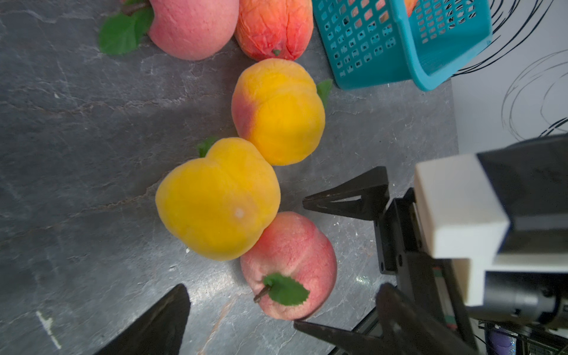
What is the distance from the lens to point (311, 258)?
0.14 m

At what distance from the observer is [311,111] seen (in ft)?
0.47

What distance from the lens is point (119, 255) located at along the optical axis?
0.448 ft

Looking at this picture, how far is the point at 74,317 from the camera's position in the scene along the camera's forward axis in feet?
0.41

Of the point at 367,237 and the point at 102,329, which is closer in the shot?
the point at 102,329

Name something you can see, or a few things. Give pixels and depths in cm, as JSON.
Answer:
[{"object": "leafed pink peach", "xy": [289, 264], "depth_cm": 13.6}]

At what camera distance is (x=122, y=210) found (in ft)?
0.46

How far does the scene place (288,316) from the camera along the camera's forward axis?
0.14 m

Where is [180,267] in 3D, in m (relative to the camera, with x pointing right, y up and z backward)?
(-0.080, -0.066, -0.157)

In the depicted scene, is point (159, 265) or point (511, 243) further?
point (159, 265)

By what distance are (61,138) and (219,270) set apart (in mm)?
138

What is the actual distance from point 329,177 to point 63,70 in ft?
0.81

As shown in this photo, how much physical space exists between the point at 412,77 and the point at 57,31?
0.852ft

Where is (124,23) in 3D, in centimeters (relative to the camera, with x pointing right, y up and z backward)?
(-9.8, 9.1, -12.4)

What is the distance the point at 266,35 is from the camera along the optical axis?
156mm

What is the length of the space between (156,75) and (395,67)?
0.699ft

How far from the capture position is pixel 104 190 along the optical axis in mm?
134

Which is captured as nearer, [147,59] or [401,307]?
[401,307]
